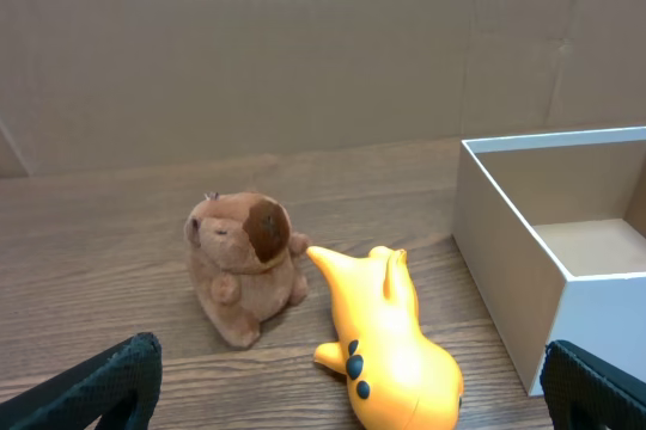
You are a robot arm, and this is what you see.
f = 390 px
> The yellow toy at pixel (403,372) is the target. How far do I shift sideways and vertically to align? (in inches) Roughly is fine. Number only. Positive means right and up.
1, -3
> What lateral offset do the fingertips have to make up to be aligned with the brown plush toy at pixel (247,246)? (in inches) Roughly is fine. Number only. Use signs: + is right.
-3
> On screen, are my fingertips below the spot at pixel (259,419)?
no
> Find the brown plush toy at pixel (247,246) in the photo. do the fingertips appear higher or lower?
lower
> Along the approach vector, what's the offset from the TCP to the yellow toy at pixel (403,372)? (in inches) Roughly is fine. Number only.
3
